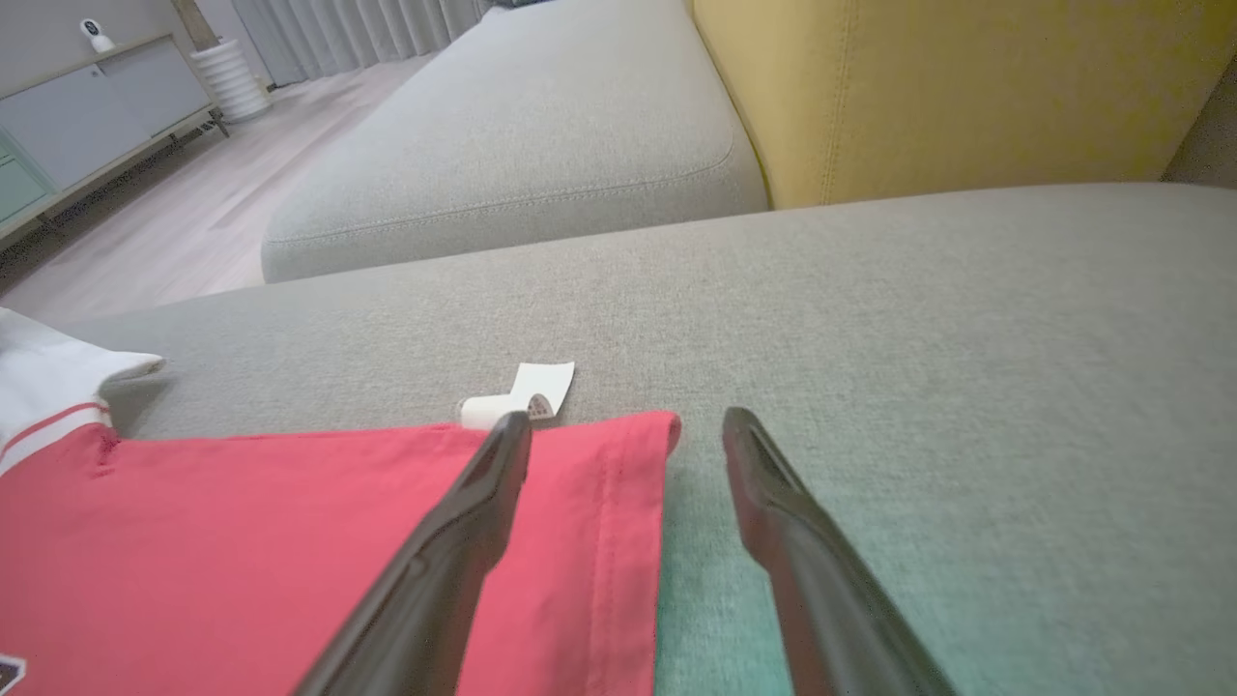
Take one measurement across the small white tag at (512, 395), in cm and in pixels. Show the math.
Actual size ~ 4.2 cm
Edges: (462, 404), (569, 385)
Size in pixels = sqrt((569 - 462)**2 + (404 - 385)**2) = 109 px
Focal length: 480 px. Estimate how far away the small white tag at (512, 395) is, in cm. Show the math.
Depth = focal length * actual size / size in pixels = 480 * 4.2 / 109 = 18.5 cm
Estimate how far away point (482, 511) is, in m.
0.081
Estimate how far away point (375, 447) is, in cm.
18.2
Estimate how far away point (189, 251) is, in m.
1.409
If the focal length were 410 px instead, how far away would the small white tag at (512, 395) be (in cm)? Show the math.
Depth = focal length * actual size / size in pixels = 410 * 4.2 / 109 = 15.8 cm
